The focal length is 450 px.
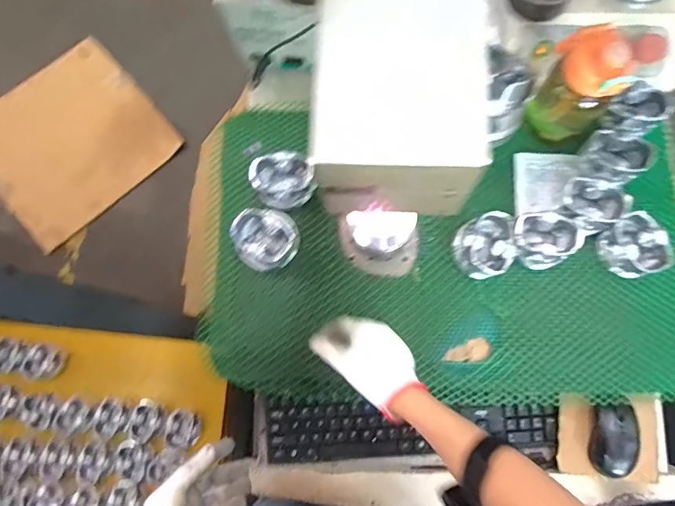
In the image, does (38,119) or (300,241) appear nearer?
(300,241)

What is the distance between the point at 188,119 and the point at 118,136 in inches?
9.52

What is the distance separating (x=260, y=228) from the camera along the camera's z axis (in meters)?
0.628

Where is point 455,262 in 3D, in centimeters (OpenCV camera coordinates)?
(16.3, 1.4, 61.4)

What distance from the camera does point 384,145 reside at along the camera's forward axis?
0.813 feet

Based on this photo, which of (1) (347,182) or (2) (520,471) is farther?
(2) (520,471)

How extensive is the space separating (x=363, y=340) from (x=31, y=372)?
0.901 metres

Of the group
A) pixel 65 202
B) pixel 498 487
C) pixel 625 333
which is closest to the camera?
pixel 498 487

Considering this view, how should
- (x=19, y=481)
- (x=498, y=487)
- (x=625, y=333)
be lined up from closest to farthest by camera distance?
(x=498, y=487), (x=625, y=333), (x=19, y=481)

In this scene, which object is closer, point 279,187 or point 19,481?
point 279,187

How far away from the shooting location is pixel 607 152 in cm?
62.0

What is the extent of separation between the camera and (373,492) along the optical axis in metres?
0.634

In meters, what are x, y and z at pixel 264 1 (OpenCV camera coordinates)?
(-0.095, -0.330, 0.593)

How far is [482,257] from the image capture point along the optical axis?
595 millimetres

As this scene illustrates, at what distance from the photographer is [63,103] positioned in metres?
1.504

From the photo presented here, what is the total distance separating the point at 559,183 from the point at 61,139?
1490 mm

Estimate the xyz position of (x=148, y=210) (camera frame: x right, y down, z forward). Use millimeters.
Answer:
(-600, -134, 1460)

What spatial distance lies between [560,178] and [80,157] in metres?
1.434

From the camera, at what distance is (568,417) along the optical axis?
0.617 m

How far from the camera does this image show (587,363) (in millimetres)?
587

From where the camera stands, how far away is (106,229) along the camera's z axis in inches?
56.77

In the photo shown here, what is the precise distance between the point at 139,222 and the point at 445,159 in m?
1.399

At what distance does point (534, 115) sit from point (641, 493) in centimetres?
54.8
